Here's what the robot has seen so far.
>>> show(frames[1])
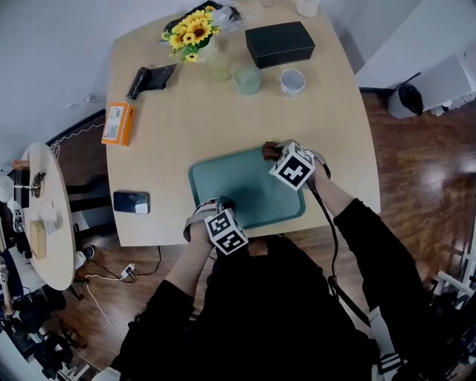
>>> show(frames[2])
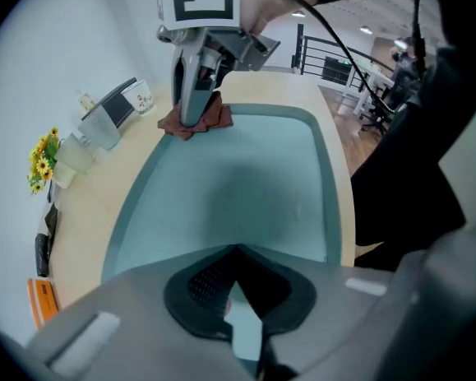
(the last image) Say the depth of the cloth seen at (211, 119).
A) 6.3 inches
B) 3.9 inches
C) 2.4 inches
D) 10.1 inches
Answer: A
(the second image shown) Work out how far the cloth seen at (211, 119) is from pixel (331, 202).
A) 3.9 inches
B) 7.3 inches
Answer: B
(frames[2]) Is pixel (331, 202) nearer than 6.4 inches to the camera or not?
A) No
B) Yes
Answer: B
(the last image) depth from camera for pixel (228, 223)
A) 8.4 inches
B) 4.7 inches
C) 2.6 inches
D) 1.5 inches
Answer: B
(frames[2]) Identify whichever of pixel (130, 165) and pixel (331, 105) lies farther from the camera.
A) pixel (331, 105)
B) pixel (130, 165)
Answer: A
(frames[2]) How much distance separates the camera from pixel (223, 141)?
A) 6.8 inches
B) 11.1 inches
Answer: A
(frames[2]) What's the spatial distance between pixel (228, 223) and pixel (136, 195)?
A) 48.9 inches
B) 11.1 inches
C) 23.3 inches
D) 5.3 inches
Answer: D
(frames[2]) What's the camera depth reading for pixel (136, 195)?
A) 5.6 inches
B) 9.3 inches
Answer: A
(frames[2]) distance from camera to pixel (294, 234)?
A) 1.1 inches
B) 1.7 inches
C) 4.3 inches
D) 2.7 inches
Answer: C
